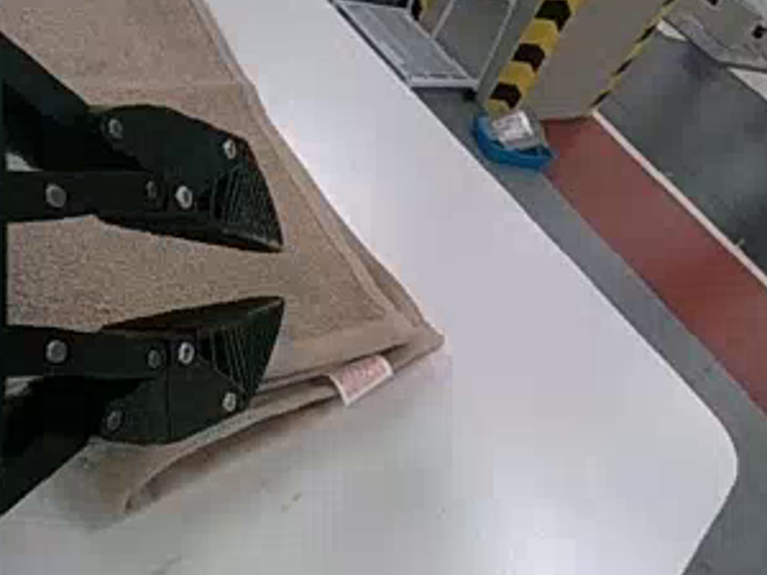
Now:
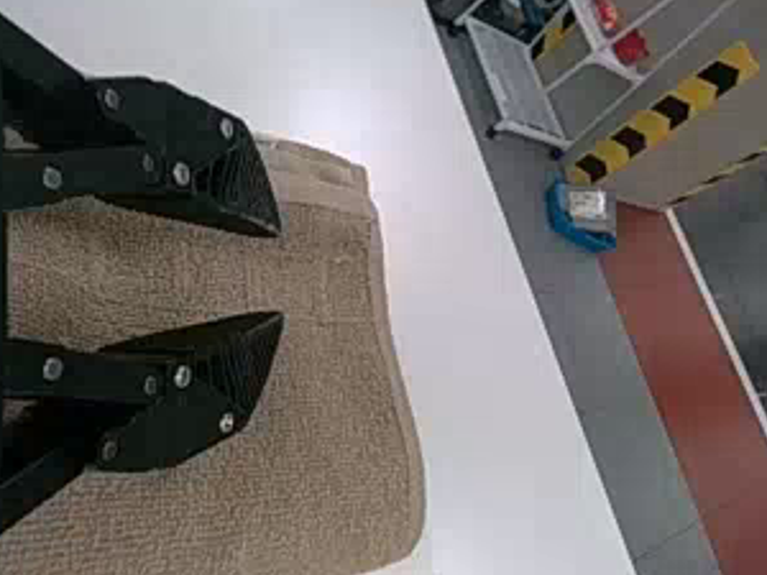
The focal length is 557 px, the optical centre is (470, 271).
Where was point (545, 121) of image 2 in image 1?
[447, 68]
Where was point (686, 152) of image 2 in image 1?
[585, 49]
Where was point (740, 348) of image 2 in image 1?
[708, 214]
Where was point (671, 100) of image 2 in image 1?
[549, 3]
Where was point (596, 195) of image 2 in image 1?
[517, 116]
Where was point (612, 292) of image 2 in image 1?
[566, 198]
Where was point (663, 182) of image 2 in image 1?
[577, 87]
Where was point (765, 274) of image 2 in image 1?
[709, 143]
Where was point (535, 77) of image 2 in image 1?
[423, 32]
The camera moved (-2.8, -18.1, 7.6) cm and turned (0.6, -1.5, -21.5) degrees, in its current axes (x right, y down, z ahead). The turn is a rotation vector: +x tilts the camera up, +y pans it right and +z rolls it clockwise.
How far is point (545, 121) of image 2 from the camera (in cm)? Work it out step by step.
Same point in image 1: (447, 68)
Lens distortion: small
Corrected for the turn = (447, 68) rotated by (-0.6, 1.5, 21.5) degrees = (536, 83)
Disparity in y = 83 - 121 = -38 px
Pixels from centre = 83 - 271 = -188 px
Depth = (focal length * move down - pixels from centre * move ahead) / disparity = (557 * (-18.1) - (-188) * 7.6) / (-38) = (-10081.7 - (-1428.8)) / (-38) = -8652.9 / (-38) = 227.7 cm
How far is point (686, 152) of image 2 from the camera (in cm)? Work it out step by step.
Same point in image 1: (585, 49)
Lens distortion: small
Corrected for the turn = (585, 49) rotated by (-0.6, 1.5, 21.5) degrees = (672, 114)
Disparity in y = 114 - 152 = -38 px
Pixels from centre = 114 - 271 = -157 px
Depth = (focal length * move down - pixels from centre * move ahead) / disparity = (557 * (-18.1) - (-157) * 7.6) / (-38) = (-10081.7 - (-1193.2)) / (-38) = -8888.5 / (-38) = 233.9 cm
